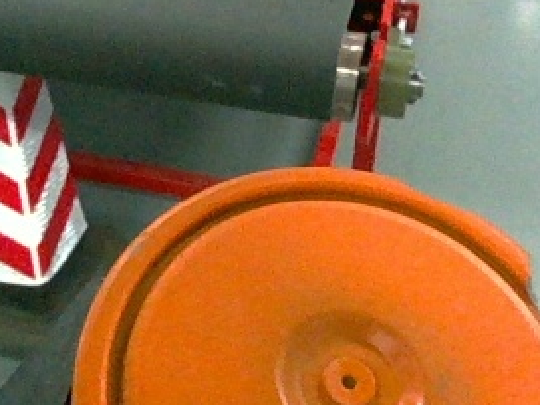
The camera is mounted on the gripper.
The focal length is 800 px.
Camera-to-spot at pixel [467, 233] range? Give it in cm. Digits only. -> 7.3
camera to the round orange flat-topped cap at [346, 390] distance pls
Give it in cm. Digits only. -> 6.8
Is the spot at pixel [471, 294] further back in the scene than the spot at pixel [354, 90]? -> No.
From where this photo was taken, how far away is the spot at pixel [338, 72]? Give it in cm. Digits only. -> 72.3
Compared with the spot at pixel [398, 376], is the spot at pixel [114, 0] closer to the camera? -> No.
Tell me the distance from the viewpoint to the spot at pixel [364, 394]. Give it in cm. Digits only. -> 6.8
